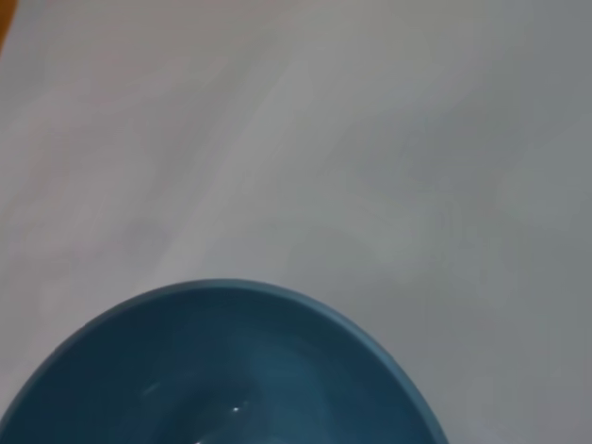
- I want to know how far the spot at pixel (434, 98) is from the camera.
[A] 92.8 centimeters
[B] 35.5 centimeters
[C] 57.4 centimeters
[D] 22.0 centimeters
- [B] 35.5 centimeters
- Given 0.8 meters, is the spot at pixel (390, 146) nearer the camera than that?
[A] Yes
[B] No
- [A] Yes
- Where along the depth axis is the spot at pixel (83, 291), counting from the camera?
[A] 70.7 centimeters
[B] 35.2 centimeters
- [B] 35.2 centimeters
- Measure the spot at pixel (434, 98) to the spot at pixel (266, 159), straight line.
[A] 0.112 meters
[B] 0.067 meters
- [A] 0.112 meters
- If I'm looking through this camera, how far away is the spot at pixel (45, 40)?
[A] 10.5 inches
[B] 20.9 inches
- [B] 20.9 inches
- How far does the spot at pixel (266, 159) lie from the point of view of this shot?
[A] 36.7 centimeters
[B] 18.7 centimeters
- [A] 36.7 centimeters
